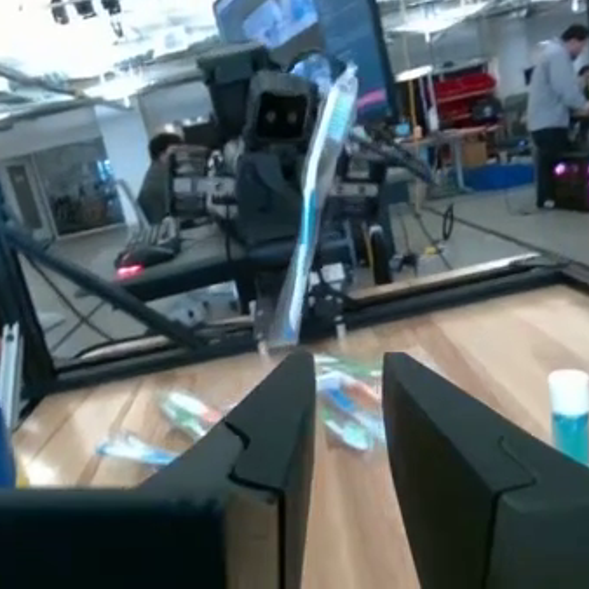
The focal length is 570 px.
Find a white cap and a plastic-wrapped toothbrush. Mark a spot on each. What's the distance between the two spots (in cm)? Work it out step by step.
White cap: at (570, 394), depth ≈ 33.7 cm
Plastic-wrapped toothbrush: at (338, 108), depth ≈ 36.3 cm
Difference across the image ≈ 22.4 cm
Depth difference = 36.3 − 33.7 = 2.6 cm
Straight-line distance = √(difference across the image² + depth difference²) = √(22.4² + 2.6²) = 22.6 cm
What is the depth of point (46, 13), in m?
4.56
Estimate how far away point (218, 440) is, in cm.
6.9
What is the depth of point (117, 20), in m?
4.65
